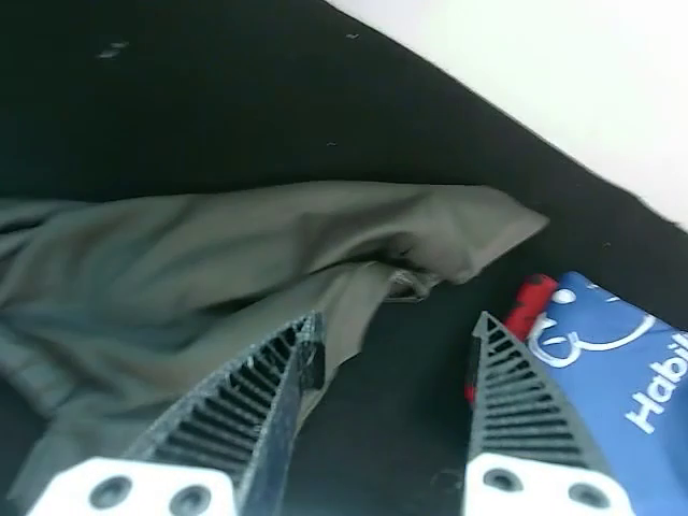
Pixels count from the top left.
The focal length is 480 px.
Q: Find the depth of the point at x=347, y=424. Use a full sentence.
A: In camera coordinates, the point at x=347, y=424 has a depth of 31.6 centimetres.
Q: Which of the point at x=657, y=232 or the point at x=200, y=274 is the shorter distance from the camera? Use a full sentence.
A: Of the point at x=200, y=274 and the point at x=657, y=232, the one nearer the lens is the point at x=200, y=274.
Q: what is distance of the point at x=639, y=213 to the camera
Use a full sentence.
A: The range from the camera to the point at x=639, y=213 is 40.1 centimetres.
